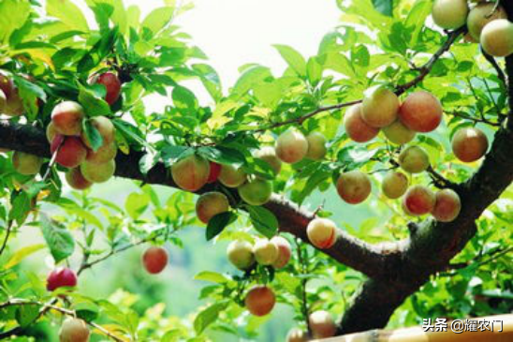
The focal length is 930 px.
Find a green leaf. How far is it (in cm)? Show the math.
Position in the image: (57, 239)
Opposite edges: (41, 213), (66, 257)
Size in pixels = sqrt((66 - 41)^2 + (257 - 213)^2) = 51 px
Actual size ≈ 5.5 cm
Distance from the camera = focal length * actual size / size in pixels = 930 * 5.5 / 51 = 100.3 cm
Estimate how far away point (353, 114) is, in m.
1.061
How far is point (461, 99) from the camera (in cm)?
115.1
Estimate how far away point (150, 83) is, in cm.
108.5
